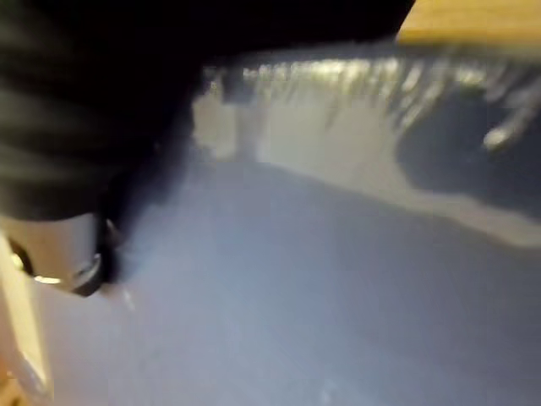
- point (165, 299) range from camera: 85 mm
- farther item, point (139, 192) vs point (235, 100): point (139, 192)
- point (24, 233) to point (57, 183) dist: 22 mm
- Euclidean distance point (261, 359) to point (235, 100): 68 mm
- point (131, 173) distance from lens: 79 mm
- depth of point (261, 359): 70 mm
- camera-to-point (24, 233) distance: 69 mm
